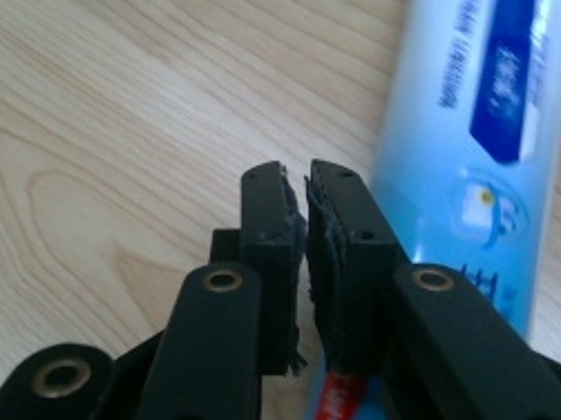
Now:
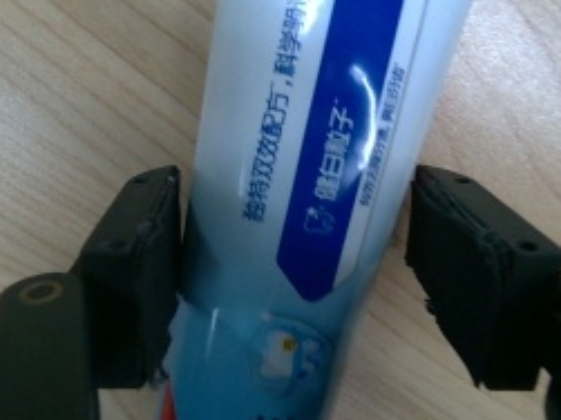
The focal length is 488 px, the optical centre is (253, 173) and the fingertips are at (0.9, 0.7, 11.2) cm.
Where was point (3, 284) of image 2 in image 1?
[185, 272]
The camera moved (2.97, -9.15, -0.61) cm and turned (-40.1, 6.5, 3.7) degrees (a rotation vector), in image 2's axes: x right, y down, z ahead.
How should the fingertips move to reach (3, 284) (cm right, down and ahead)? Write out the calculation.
Match in image 1: (185, 272)
Lens distortion: small
Without the rotation = (185, 272) rotated by (40.1, -6.5, -3.7) degrees = (109, -88)
Disparity in y = -88 - 284 = -372 px
Pixels from centre = -88 - 173 = -261 px
Depth = (focal length * move down - pixels from centre * move ahead) / disparity = (488 * (-9.15) - (-261) * (-0.61)) / (-372) = (-4465.2 - 159.21) / (-372) = -4624.41 / (-372) = 12.4 cm
Right of the camera = (x - centre x) * depth / focal length = (3 - 253) * 12.4 / 488 = -6.4 cm
Down from the camera = (y - centre y) * depth / focal length = (284 - 173) * 12.4 / 488 = 2.8 cm
Offset = (right, down, depth) - fingertips = (-6.4, 2.8, 12.4) - (0.9, 0.7, 11.2) = (-7.3, 2.1, 1.2) cm
Between the fingers? no
